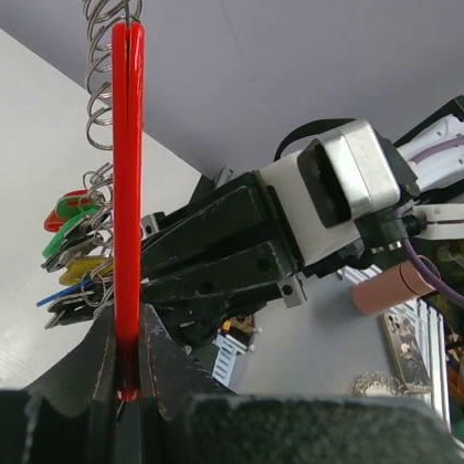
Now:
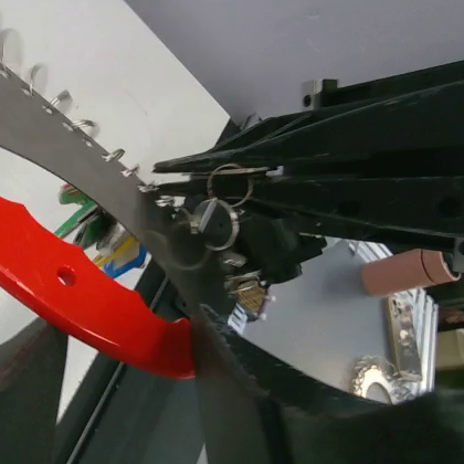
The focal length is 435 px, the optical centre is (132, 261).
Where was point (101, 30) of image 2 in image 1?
[76, 124]
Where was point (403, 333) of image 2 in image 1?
[405, 346]
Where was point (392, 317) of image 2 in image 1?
[390, 333]
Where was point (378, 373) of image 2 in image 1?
[382, 389]
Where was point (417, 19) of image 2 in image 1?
[339, 73]
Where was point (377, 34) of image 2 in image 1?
[311, 89]
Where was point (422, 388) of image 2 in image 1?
[434, 398]
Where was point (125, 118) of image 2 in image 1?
hidden
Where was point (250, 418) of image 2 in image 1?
on the gripper
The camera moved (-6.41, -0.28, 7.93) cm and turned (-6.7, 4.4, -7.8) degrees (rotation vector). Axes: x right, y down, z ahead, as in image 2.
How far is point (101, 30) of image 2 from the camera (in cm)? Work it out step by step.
Match in image 1: (76, 124)
Lens distortion: small
Without the rotation = (76, 124) rotated by (6.7, -4.4, 7.8) degrees = (62, 55)
Parallax in x = 62 - 101 = -39 px
Pixels from centre = 62 - 132 = -70 px
Depth = (focal length * move right - pixels from centre * move ahead) / parallax = (435 * (-6.41) - (-70) * 7.93) / (-39) = (-2788.35 - (-555.1)) / (-39) = -2233.25 / (-39) = 57.3 cm
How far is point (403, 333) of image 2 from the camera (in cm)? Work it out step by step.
Match in image 1: (405, 346)
Lens distortion: small
Without the rotation = (405, 346) rotated by (6.7, -4.4, 7.8) degrees = (346, 323)
Parallax in x = 346 - 403 = -57 px
Pixels from centre = 346 - 132 = 214 px
Depth = (focal length * move right - pixels from centre * move ahead) / parallax = (435 * (-6.41) - 214 * 7.93) / (-57) = (-2788.35 - 1697.02) / (-57) = -4485.37 / (-57) = 78.7 cm
